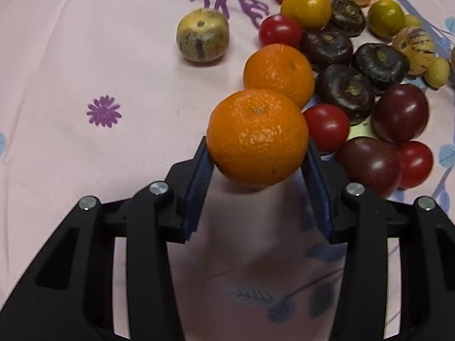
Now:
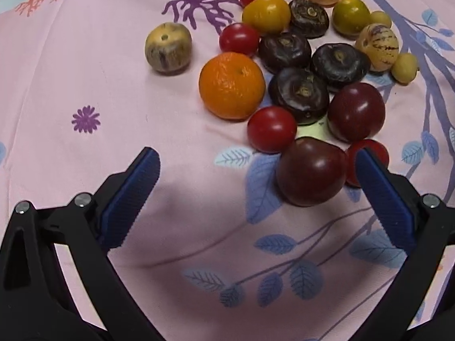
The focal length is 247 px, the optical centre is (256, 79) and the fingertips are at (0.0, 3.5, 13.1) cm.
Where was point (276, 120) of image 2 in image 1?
[329, 119]
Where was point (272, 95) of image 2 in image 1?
[319, 93]
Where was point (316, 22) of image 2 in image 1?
[355, 21]
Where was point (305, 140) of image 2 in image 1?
[363, 140]
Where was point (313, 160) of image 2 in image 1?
[372, 161]
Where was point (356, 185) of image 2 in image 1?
[403, 187]
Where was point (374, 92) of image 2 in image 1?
[420, 93]
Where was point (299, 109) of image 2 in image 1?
[349, 108]
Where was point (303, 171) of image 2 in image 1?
[365, 172]
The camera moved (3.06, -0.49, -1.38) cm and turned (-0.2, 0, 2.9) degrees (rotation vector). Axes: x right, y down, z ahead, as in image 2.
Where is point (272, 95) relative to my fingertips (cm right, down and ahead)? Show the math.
Same point in image 1: (319, 93)
Lens distortion: small
Without the rotation = (319, 93) rotated by (0.2, 0, -2.9) degrees = (320, 89)
Disparity in x = 320 - 272 = 48 px
Pixels from centre = 320 - 256 = 64 px
Depth = (focal length × move right - pixels from centre × move ahead) / disparity = (247 × 3.06 - 64 × (-1.38)) / 48 = (755.82 - (-88.32)) / 48 = 844.14 / 48 = 17.6 cm
Right of the camera = (x - centre x) × depth / focal length = (272 - 256) × 17.6 / 247 = 1.1 cm
Down from the camera = (y - centre y) × depth / focal length = (95 - 79) × 17.6 / 247 = 1.1 cm
Offset = (right, down, depth) - fingertips = (1.1, 1.1, 17.6) - (0.0, 3.5, 13.1) = (1.1, -2.4, 4.5) cm
Is that point where the fingertips would close? no
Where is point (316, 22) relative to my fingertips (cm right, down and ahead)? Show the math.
Same point in image 1: (355, 21)
Lens distortion: too large to triangulate
Estimated depth ≈ 21.7 cm
Right of the camera ≈ 5.5 cm
Down from the camera ≈ -5.2 cm
Offset = (right, down, depth) - fingertips = (5.5, -5.2, 21.7) - (0.0, 3.5, 13.1) = (5.5, -8.7, 8.6) cm
Is that point where the fingertips would close? no
